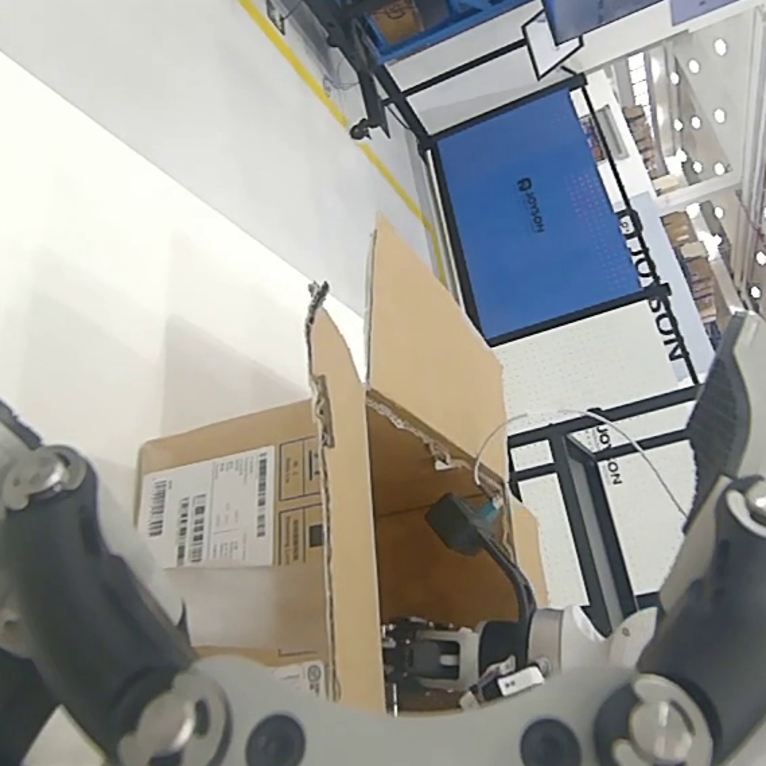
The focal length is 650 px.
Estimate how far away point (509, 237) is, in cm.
378.4
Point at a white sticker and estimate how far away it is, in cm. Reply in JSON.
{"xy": [212, 512], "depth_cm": 35.0}
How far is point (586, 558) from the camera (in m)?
1.069
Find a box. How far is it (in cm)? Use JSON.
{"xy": [295, 506], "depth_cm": 32.5}
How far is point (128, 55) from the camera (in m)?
1.633
